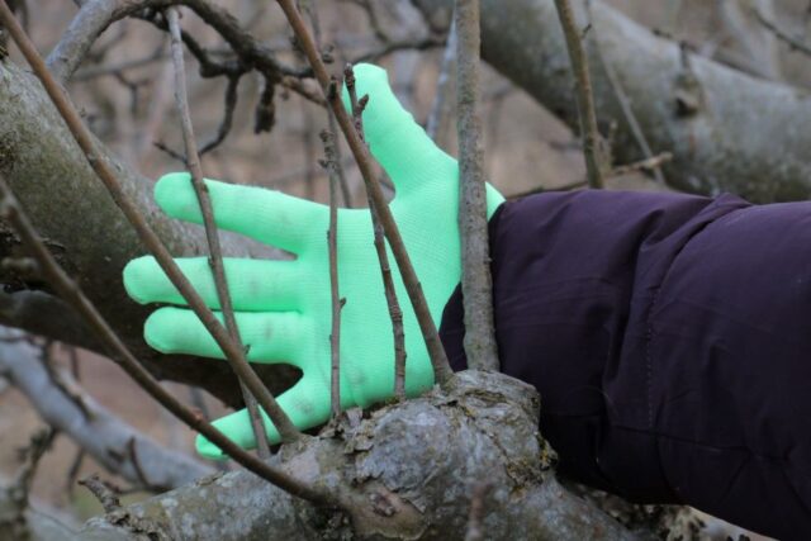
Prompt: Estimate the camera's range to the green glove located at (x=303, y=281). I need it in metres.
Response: 0.755 metres

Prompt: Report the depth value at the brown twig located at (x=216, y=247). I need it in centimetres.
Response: 70.5 centimetres

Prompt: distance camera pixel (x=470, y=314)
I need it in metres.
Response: 0.696 metres

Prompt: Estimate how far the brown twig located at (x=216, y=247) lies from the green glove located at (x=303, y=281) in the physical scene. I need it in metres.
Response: 0.063 metres

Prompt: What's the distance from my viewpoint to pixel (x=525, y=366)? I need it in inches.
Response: 26.8 inches

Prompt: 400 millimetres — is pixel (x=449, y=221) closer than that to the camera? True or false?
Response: false

